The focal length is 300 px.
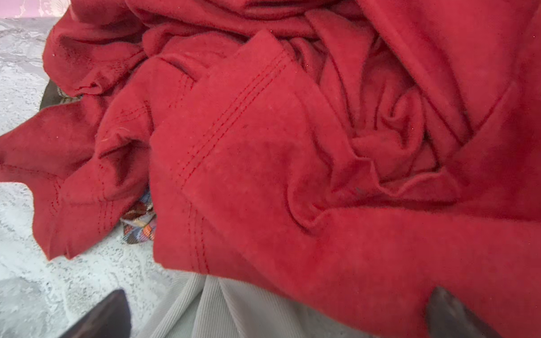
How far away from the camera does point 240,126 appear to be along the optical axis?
0.459ft

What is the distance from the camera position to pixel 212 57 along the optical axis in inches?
6.59

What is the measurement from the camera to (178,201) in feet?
0.479

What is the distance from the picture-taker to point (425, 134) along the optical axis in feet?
0.465

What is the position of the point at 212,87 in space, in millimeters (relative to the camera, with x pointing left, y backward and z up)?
(28, -143, 37)

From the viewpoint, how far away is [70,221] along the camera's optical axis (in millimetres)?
185

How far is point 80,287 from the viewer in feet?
0.621

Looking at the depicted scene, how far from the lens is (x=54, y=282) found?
7.56 inches

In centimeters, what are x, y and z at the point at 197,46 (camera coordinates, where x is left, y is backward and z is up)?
(4.3, -17.3, 6.9)

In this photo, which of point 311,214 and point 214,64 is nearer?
point 311,214

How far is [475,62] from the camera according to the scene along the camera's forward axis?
0.397ft

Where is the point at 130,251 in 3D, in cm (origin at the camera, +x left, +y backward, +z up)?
(8.8, -20.0, -4.8)

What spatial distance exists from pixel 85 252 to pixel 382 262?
0.183 meters

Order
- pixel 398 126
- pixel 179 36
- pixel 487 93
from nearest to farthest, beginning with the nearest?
pixel 487 93
pixel 398 126
pixel 179 36

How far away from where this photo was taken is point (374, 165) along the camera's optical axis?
0.137 meters

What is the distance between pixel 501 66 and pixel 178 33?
17.3 cm

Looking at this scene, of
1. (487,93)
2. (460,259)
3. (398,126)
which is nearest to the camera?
(460,259)

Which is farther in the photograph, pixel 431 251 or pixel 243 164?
pixel 243 164

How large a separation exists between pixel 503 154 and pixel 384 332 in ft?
0.252

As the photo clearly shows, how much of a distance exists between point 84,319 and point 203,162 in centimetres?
6.7

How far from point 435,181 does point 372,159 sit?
27mm

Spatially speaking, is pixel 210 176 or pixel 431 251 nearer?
pixel 431 251
